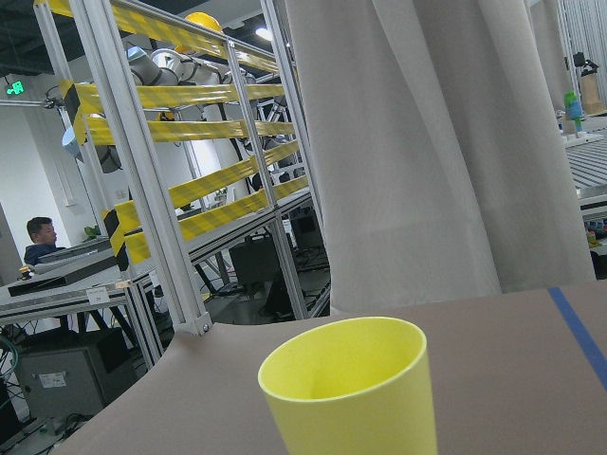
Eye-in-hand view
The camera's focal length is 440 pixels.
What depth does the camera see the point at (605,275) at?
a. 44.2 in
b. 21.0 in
a.
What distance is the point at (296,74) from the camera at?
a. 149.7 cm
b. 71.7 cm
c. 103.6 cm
c.
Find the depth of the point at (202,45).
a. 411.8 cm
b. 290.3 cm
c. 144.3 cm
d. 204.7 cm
d.
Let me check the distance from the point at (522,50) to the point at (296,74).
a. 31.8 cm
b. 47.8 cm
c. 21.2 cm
b.
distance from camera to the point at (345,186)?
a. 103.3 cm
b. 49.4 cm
a.
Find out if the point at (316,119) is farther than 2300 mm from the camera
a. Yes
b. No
b.
